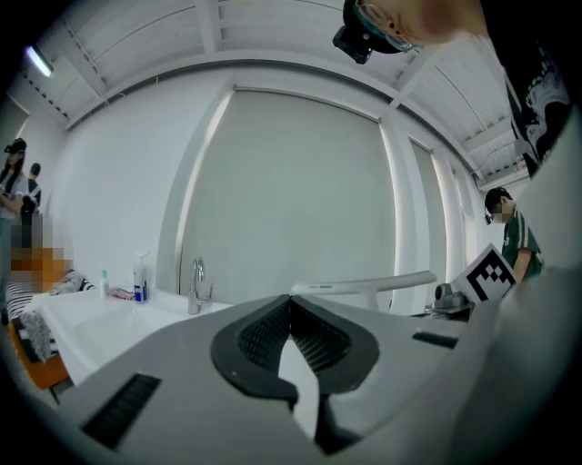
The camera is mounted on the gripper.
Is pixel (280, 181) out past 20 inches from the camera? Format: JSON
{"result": true}
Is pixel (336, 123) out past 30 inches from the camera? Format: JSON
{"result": true}
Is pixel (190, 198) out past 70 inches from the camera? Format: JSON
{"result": false}
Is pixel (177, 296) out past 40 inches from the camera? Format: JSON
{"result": false}
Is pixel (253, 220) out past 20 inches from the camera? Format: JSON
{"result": true}
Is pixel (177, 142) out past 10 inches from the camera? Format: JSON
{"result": true}
